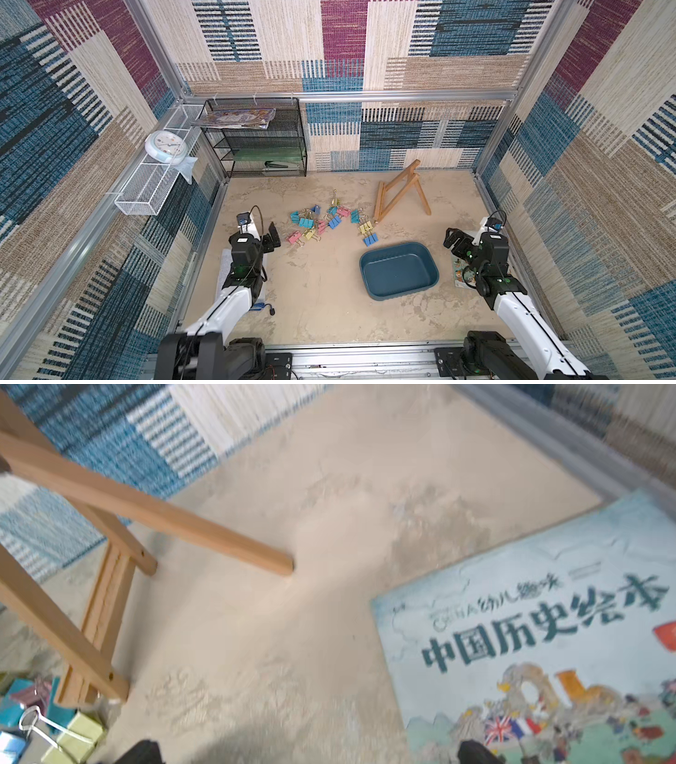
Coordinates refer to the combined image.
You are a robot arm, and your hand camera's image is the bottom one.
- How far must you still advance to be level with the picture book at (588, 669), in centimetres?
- About 8.2 cm along the axis.
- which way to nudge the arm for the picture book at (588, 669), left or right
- My answer: right.
